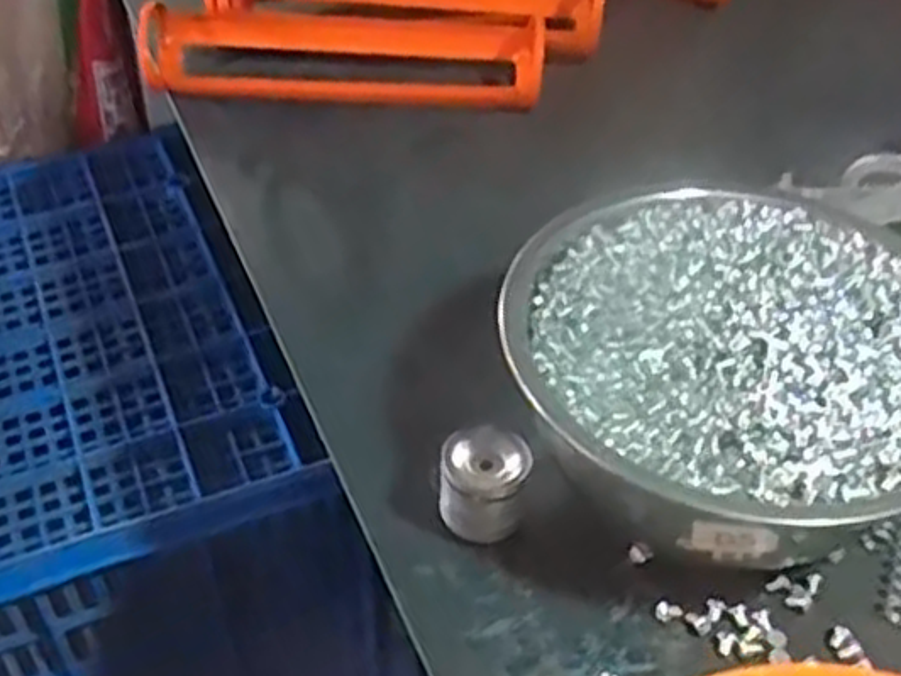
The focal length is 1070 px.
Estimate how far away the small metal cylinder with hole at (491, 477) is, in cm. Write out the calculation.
Opposite edges: (485, 424), (485, 544)
True size ≈ 4.9 cm
Size in pixels = 544 - 424 = 120 px
Distance = focal length * true size / size in pixels = 1070 * 4.9 / 120 = 43.7 cm
